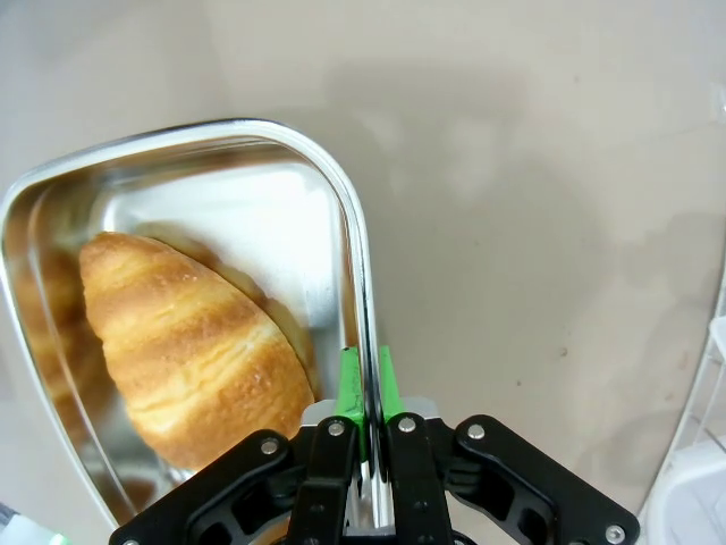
camera range to the surface at (615, 525): 0.063 m
the surface at (703, 295) camera distance: 0.161 m
the surface at (546, 357) depth: 0.180 m
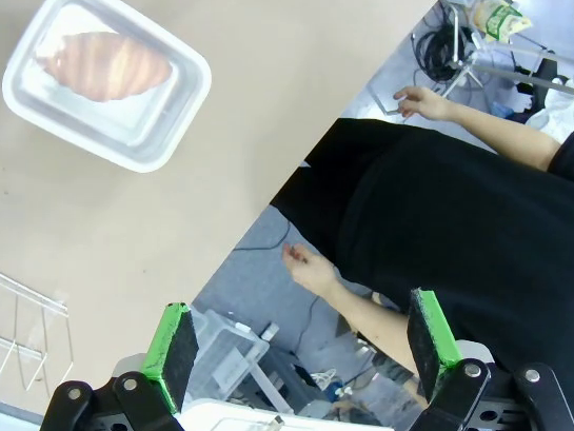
camera range to the surface at (282, 144): 0.522 m
the surface at (30, 324) camera distance: 0.400 m
the surface at (540, 195) depth: 0.462 m
